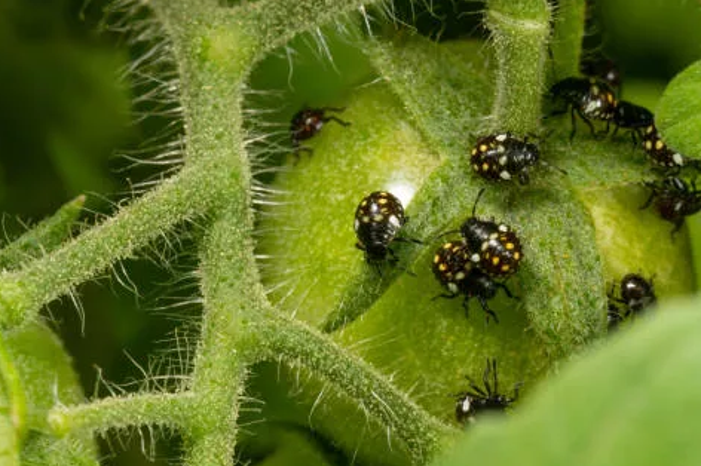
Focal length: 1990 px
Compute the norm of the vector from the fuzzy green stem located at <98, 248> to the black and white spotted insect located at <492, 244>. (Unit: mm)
Around 29mm.
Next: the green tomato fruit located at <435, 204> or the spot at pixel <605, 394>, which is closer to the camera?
The spot at pixel <605, 394>.
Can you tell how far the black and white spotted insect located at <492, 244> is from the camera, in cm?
Around 14.5cm.
